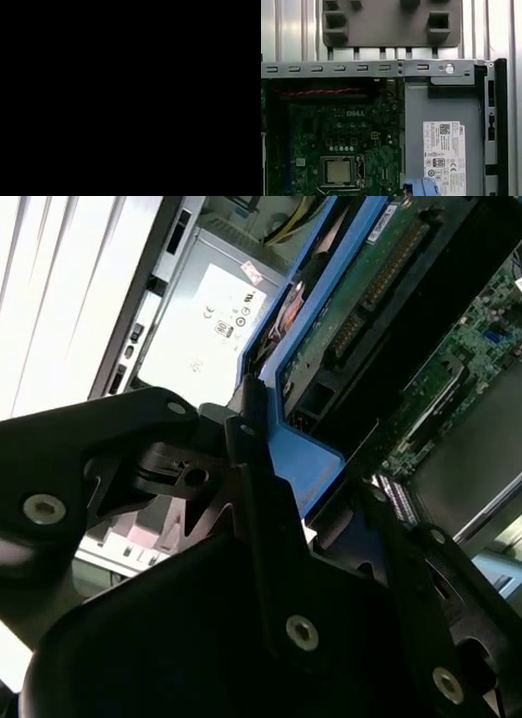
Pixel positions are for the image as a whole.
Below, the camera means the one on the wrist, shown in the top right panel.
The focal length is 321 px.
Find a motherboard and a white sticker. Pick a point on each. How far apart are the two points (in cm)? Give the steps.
Motherboard: pixel (335, 161), depth ≈ 46.0 cm
White sticker: pixel (444, 157), depth ≈ 32.7 cm
Gap in the image plane ≈ 14.3 cm
Depth gap = 46.0 - 32.7 = 13.3 cm
Total distance = sqrt(gap in the image plane^2 + depth gap^2) = sqrt(14.3^2 + 13.3^2) = 19.5 cm
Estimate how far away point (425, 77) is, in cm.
31.8
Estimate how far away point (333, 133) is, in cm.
46.4
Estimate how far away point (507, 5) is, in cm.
48.8
